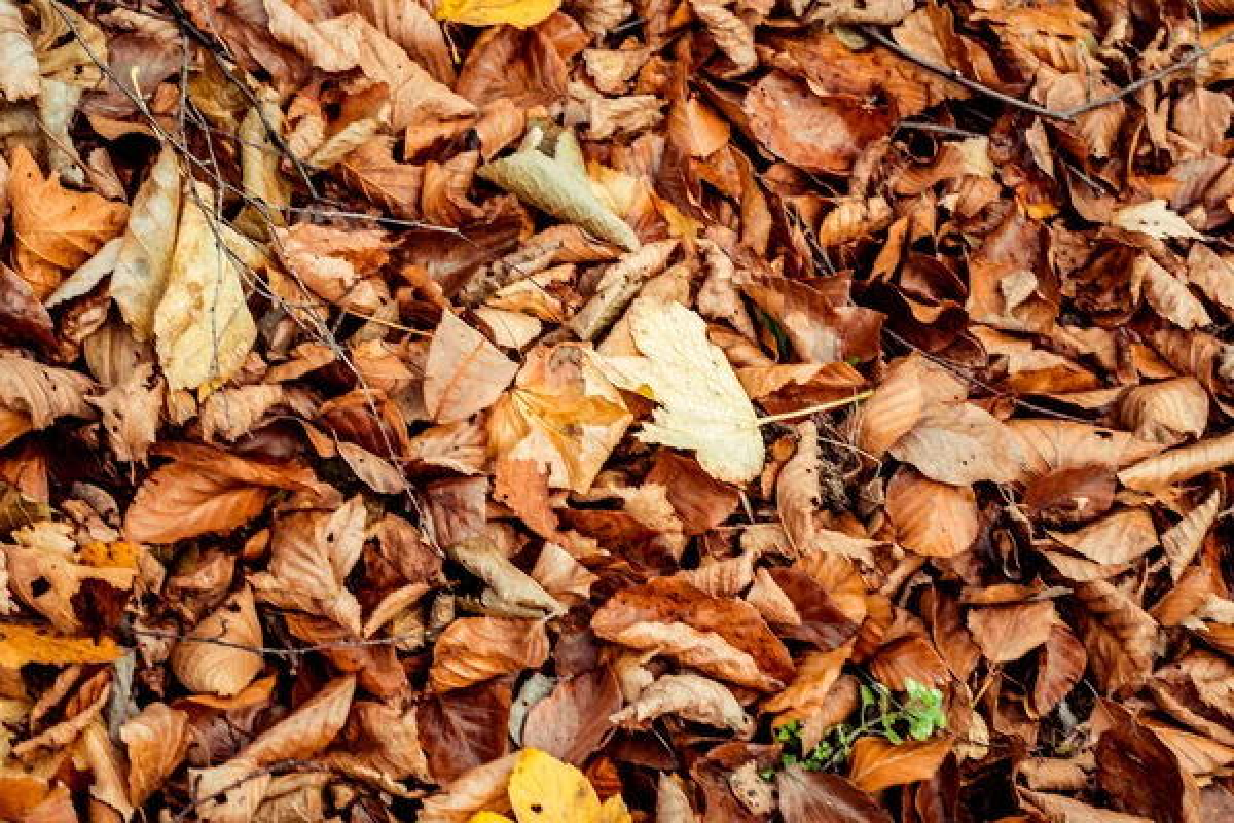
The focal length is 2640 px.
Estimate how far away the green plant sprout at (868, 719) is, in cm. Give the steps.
Opposite edges: (781, 750), (943, 694)
Actual size ≈ 7.3 cm
Size in the image = √((943 − 781)² + (750 − 694)²) = 171 px
Depth = focal length × actual size ÷ size in the image = 2640 × 7.3 ÷ 171 = 112.7 cm
